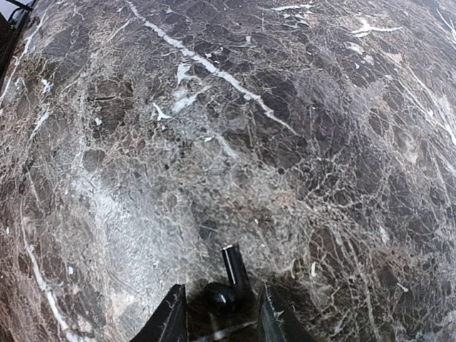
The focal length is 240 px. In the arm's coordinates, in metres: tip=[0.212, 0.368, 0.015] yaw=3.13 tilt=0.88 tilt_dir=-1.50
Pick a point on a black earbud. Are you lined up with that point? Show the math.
Black earbud: at (224, 299)
Spot straight below the gripper: (222, 295)
Error right in the image ≈ 0.000 m
Error up in the image ≈ -0.002 m
Image right, in the arm's axes = (cos(yaw), sin(yaw)) = (cos(3.13), sin(3.13)) = (-1.000, 0.012)
Image up, in the arm's axes = (-sin(yaw), cos(yaw)) = (-0.012, -1.000)
Move = error right * image right + error up * image up = 0.000 * (-1.000, 0.012) + (-0.002) * (-0.012, -1.000) = (0.000, 0.002) m
New position = tip + move = (0.212, 0.368) + (0.000, 0.002) = (0.212, 0.370) m
Length of the move = sqrt(0.000^2 + 0.002^2) = 0.002 m
Lined up (within 0.02 m)? 0.002 < 0.02, so yes
